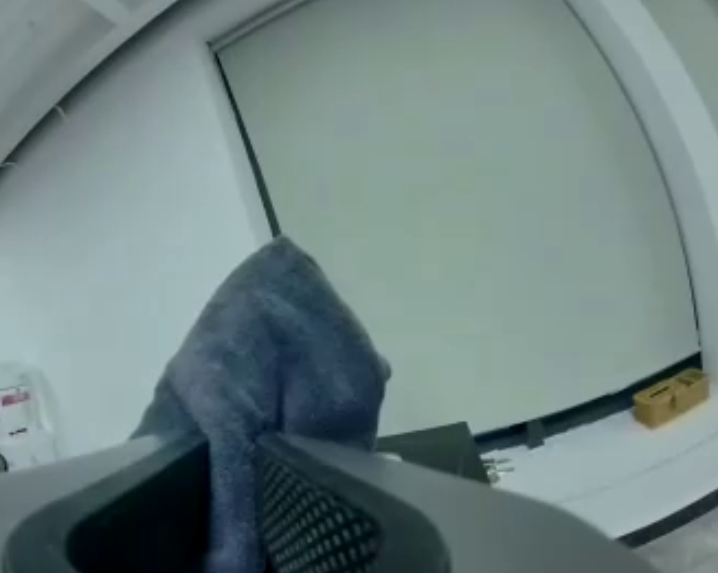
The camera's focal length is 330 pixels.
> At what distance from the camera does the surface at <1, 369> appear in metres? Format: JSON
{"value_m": 1.03}
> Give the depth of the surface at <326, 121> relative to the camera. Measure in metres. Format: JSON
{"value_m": 1.24}
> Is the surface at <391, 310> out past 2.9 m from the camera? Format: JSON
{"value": false}
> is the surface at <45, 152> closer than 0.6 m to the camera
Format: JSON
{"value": false}
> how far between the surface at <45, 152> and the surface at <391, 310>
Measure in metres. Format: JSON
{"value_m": 2.05}
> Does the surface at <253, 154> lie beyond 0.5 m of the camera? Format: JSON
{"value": true}
